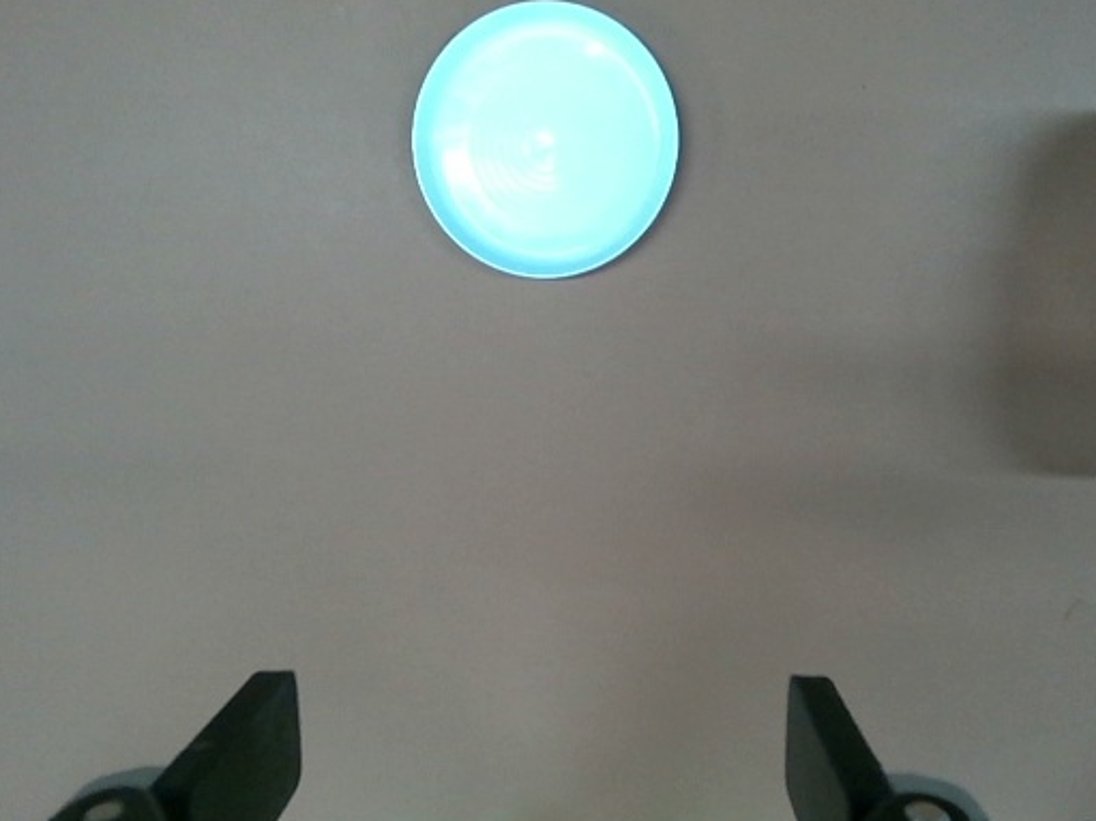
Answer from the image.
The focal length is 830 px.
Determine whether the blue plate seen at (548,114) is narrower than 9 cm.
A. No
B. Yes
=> A
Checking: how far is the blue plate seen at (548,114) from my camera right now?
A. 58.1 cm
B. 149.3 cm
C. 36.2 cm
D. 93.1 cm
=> A
